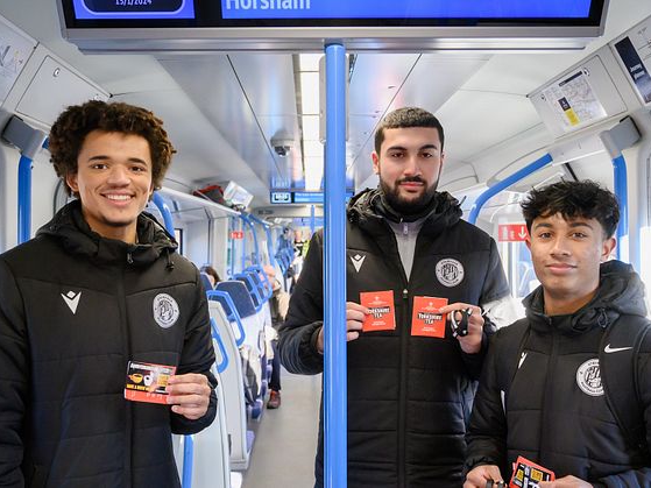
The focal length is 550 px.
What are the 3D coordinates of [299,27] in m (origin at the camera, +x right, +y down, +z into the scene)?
(-0.05, -0.46, 1.16)

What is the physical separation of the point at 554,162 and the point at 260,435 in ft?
14.6

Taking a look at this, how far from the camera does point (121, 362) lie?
1.62 m

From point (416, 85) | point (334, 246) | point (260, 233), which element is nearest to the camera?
point (334, 246)

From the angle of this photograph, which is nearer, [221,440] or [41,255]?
[41,255]

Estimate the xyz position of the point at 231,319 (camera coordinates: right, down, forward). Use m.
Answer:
(-0.87, 0.70, 5.14)

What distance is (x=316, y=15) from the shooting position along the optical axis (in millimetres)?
1161

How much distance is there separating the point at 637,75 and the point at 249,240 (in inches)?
543

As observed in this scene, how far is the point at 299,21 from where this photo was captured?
1164mm

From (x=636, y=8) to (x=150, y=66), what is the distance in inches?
110

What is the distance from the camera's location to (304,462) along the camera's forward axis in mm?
5382

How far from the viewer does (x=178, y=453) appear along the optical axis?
3.49 metres

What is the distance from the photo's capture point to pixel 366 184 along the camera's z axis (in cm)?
1043

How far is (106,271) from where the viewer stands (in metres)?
1.67

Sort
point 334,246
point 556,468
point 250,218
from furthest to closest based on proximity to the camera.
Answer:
point 250,218, point 556,468, point 334,246

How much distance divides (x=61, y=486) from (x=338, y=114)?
4.04ft

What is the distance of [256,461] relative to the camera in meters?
5.44

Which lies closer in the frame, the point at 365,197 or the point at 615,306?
the point at 615,306

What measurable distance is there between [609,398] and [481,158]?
522 cm

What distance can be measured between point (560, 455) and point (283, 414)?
5.79m

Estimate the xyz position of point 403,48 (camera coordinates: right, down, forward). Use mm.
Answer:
(172, -429, 1196)

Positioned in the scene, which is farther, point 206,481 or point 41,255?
point 206,481

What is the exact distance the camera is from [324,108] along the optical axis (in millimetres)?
1141
